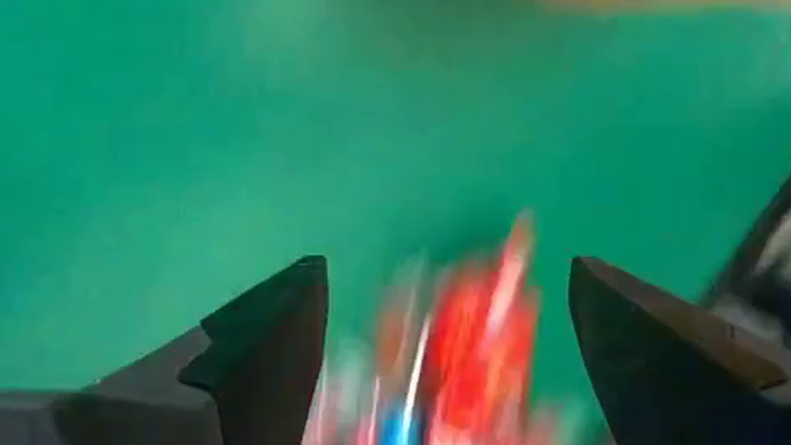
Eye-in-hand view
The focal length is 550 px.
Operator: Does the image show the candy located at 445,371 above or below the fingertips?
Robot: Below.
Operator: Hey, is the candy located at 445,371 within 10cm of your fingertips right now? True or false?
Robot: False.
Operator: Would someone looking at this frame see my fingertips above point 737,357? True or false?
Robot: True.
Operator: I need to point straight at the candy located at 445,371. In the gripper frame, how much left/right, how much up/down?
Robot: 1.0cm right, then 13.3cm down.
